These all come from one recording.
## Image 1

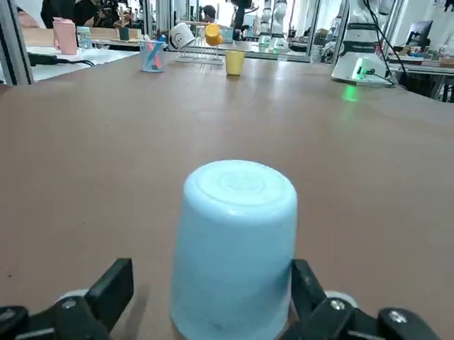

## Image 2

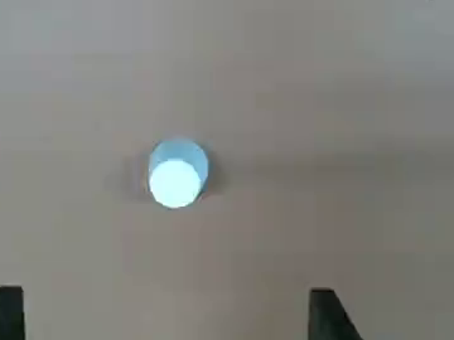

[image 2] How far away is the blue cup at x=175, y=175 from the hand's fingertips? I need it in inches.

15.5 inches, roughly.

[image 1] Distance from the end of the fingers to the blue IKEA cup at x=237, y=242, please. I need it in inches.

Something like 2.0 inches.

